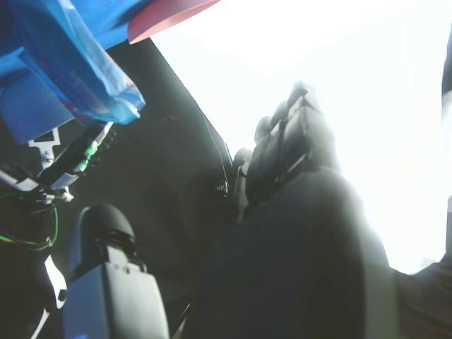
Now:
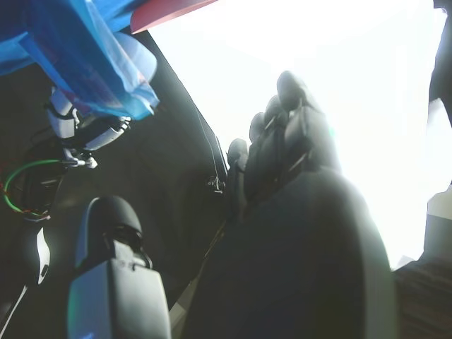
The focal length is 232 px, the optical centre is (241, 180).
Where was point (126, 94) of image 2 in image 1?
[110, 99]
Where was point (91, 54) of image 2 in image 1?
[73, 60]
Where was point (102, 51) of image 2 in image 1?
[83, 56]
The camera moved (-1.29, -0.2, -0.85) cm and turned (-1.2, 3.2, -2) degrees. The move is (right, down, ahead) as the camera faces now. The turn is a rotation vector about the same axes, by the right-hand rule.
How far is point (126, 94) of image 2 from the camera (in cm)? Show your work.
Same point in image 1: (110, 99)
Lens distortion: small
With the camera's turn undone = (110, 99) rotated by (1.2, -3.2, 2) degrees = (94, 86)
Disparity in x = 94 - 126 = -32 px
Pixels from centre = 94 - 241 = -147 px
Depth = (focal length * move right - pixels from centre * move ahead) / disparity = (232 * (-1.29) - (-147) * (-0.85)) / (-32) = (-299.28 - 124.95) / (-32) = -424.23 / (-32) = 13.3 cm
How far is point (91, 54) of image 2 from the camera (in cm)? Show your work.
Same point in image 1: (73, 60)
Lens distortion: small
With the camera's turn undone = (73, 60) rotated by (1.2, -3.2, 2) degrees = (55, 42)
Disparity in x = 55 - 91 = -36 px
Pixels from centre = 55 - 241 = -186 px
Depth = (focal length * move right - pixels from centre * move ahead) / disparity = (232 * (-1.29) - (-186) * (-0.85)) / (-36) = (-299.28 - 158.1) / (-36) = -457.38 / (-36) = 12.7 cm
